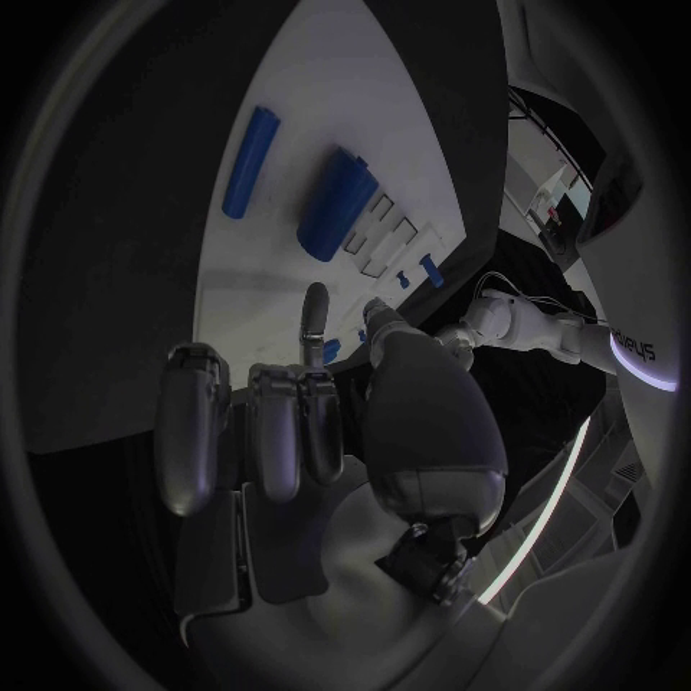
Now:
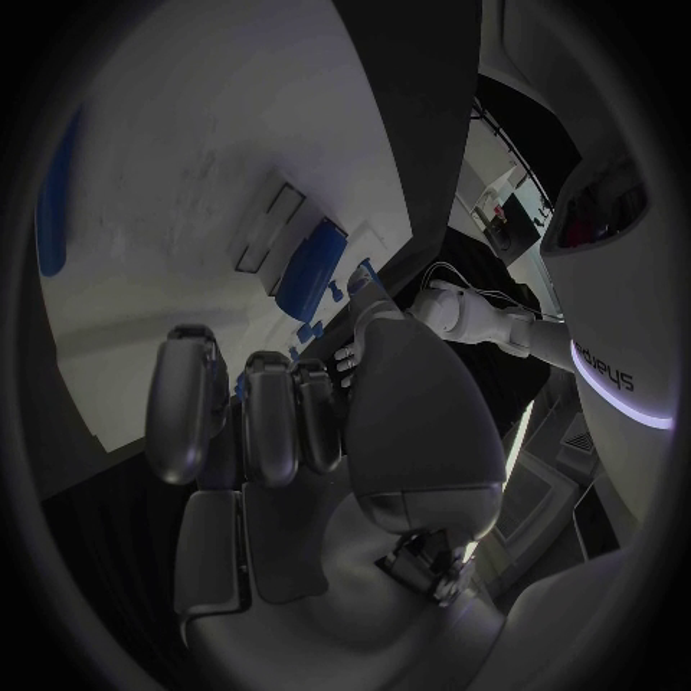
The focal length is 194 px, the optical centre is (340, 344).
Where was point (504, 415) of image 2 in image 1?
[557, 433]
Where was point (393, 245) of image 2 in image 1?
[450, 244]
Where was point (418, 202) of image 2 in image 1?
[469, 206]
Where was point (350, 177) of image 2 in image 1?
[418, 188]
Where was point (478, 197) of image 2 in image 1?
[531, 199]
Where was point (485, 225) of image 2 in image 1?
[540, 228]
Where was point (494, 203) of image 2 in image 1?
[547, 205]
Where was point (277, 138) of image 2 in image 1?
[375, 162]
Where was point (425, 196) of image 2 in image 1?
[475, 200]
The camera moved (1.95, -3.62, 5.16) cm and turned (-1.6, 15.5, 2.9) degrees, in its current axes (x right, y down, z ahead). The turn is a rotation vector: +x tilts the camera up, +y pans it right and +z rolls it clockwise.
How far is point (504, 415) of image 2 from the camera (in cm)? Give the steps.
Same point in image 1: (557, 433)
Lens distortion: too large to triangulate
Depth ≈ 104.8 cm
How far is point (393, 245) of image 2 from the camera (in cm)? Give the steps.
Same point in image 1: (450, 244)
Lens distortion: too large to triangulate
Depth ≈ 29.0 cm
